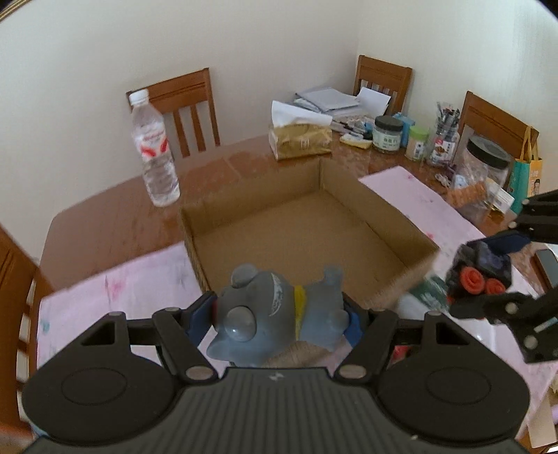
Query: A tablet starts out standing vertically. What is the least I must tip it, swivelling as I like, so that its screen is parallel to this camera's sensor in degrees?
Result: 43
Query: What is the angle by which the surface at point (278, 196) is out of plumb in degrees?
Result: 4
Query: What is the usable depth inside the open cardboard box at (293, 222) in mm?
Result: 61
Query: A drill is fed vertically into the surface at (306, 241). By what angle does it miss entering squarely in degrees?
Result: 2
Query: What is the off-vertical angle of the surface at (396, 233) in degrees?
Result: 0
